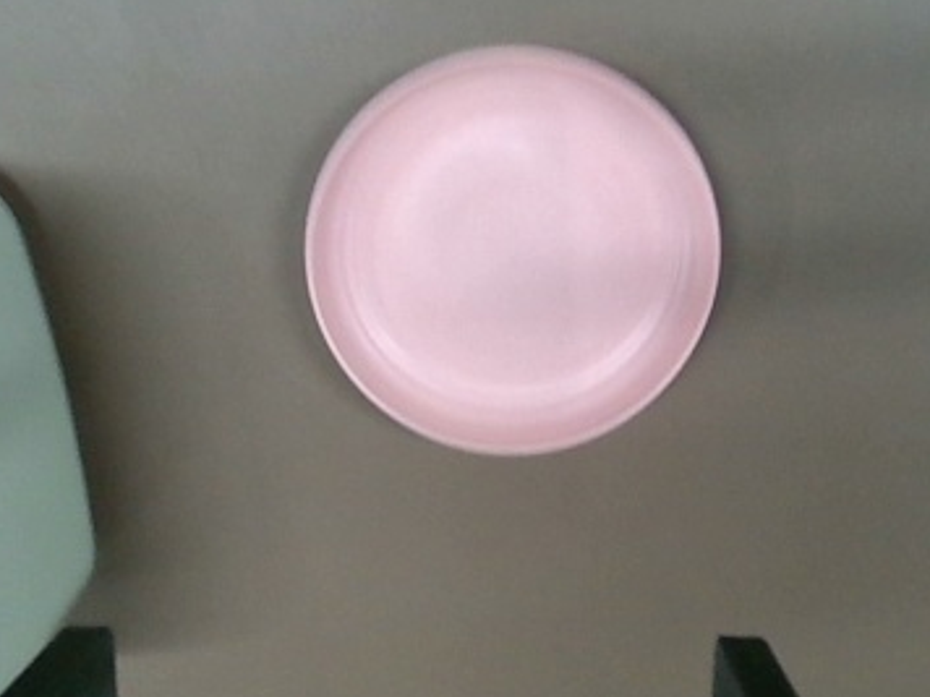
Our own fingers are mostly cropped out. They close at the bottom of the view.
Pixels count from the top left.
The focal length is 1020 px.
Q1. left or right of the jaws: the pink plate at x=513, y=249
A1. Right

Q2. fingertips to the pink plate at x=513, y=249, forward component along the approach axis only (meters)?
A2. About 0.346 m

